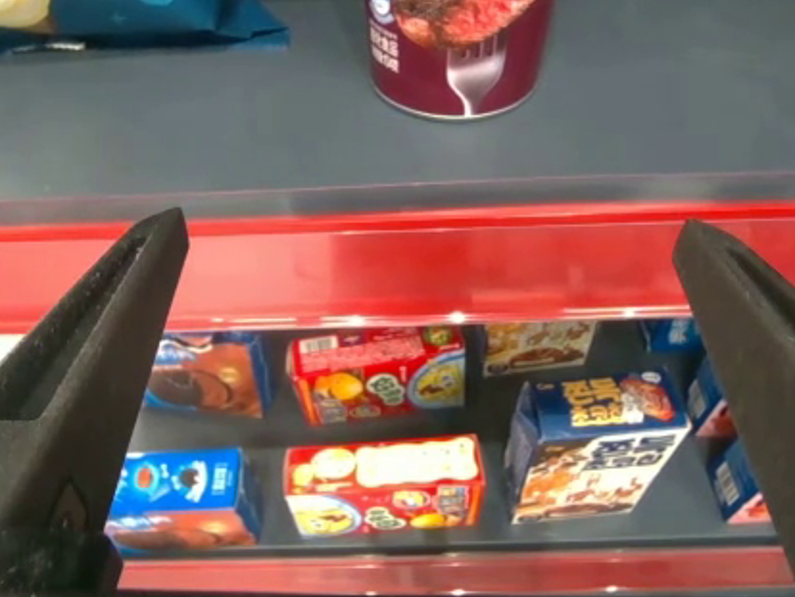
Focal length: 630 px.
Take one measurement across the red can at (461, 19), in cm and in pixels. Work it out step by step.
Physical size ≈ 6.0 cm
Endpoints: (369, 19), (550, 19)
Apparent size = 550 - 369 = 181 px
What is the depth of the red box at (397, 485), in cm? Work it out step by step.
Physical size ≈ 14.4 cm
Endpoints: (285, 494), (484, 479)
Apparent size = sqrt((484 - 285)^2 + (494 - 479)^2) = 200 px
Depth = focal length * physical size / apparent size = 630 * 14.4 / 200 = 45.4 cm
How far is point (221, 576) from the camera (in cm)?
48.8
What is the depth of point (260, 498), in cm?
49.8
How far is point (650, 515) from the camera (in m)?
0.490
